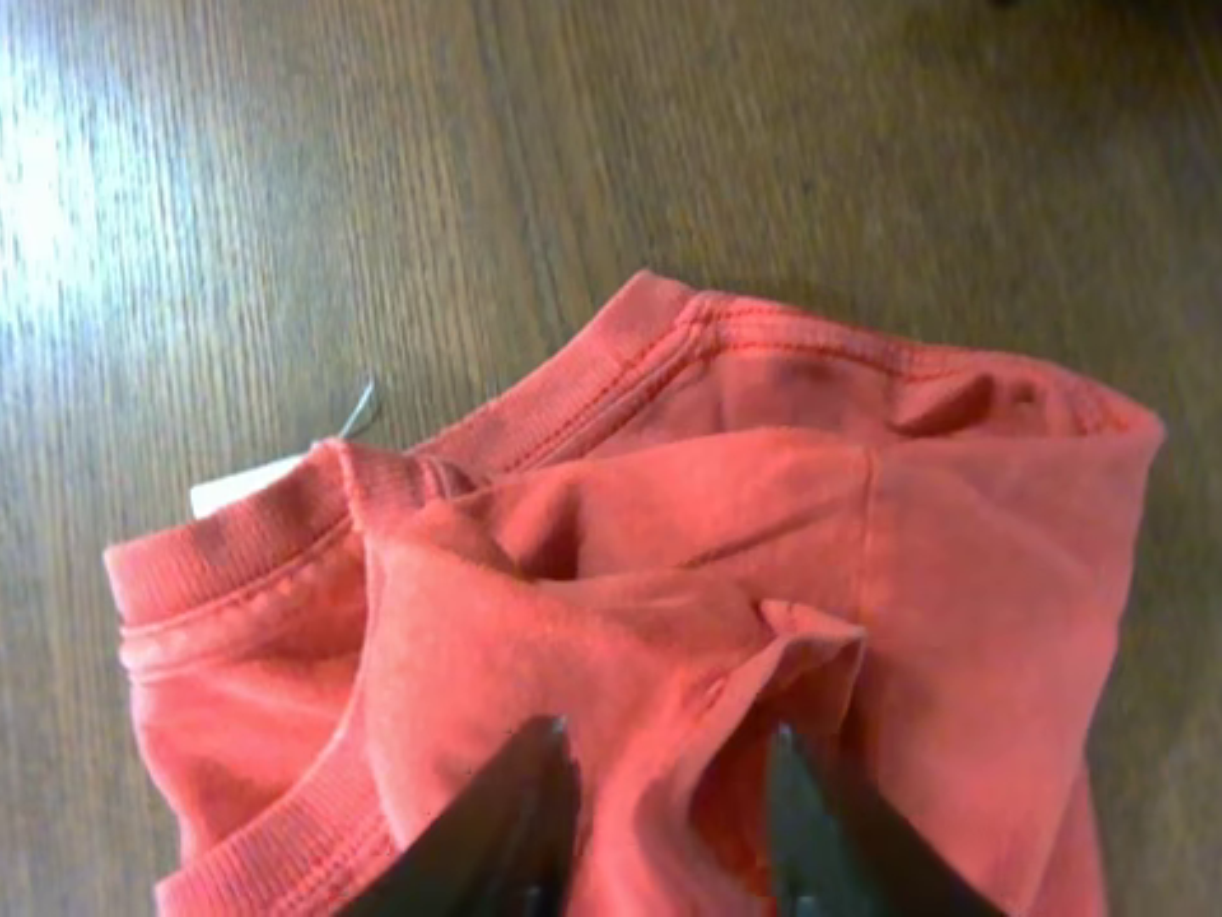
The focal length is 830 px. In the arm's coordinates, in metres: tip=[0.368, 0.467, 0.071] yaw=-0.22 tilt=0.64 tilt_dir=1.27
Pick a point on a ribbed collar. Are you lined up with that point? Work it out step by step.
Ribbed collar: pixel (245, 574)
Where the gripper would land if it went straight down: (657, 739)
Offset right in the picture ≈ -0.070 m
Offset up in the picture ≈ 0.024 m
Picture right, in the arm's axes = (cos(yaw), sin(yaw)) = (cos(-0.22), sin(-0.22)) = (0.976, -0.218)
Picture up, in the arm's axes = (-sin(yaw), cos(yaw)) = (0.218, 0.976)
Move = offset right * picture right + offset up * picture up = -0.070 * (0.976, -0.218) + 0.024 * (0.218, 0.976) = (-0.063, 0.039) m
Goal = tip + move = (0.368, 0.467) + (-0.063, 0.039) = (0.305, 0.506) m
Distance to move = sqrt((-0.063)^2 + 0.039^2) = 0.074 m
Lined up (within 0.02 m)? 0.074 >= 0.02, so no
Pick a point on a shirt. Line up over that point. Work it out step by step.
Shirt: pixel (930, 513)
Where the gripper would land if it went straight down: (657, 739)
Offset right in the picture ≈ 0.043 m
Offset up in the picture ≈ 0.033 m
Picture right, in the arm's axes = (cos(yaw), sin(yaw)) = (cos(-0.22), sin(-0.22)) = (0.976, -0.218)
Picture up, in the arm's axes = (-sin(yaw), cos(yaw)) = (0.218, 0.976)
Move = offset right * picture right + offset up * picture up = 0.043 * (0.976, -0.218) + 0.033 * (0.218, 0.976) = (0.049, 0.023) m
Goal = tip + move = (0.368, 0.467) + (0.049, 0.023) = (0.417, 0.490) m
Distance to move = sqrt(0.049^2 + 0.023^2) = 0.054 m
Lined up before moving (within 0.02 m)? 0.054 >= 0.02, so no
